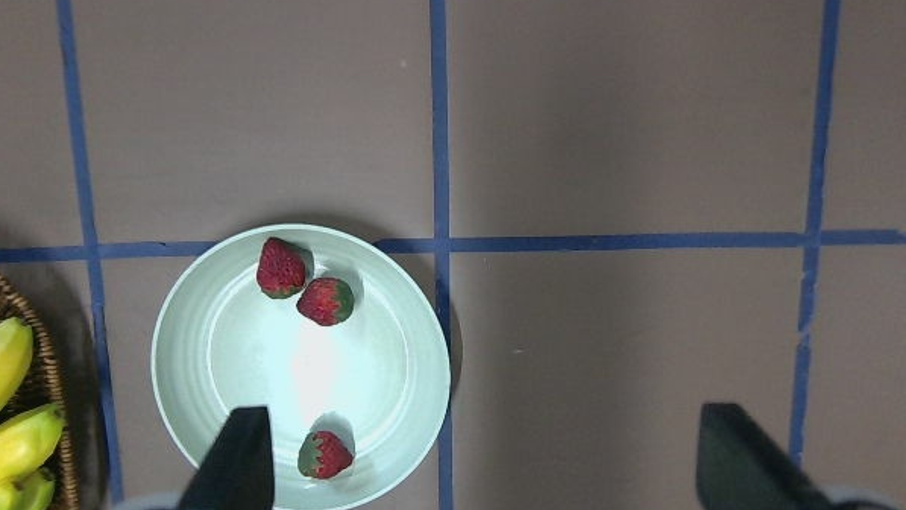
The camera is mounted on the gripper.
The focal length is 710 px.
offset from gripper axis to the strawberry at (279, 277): left by 0.11 metres, then down by 0.04 metres
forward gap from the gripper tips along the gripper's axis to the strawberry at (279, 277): 0.28 metres
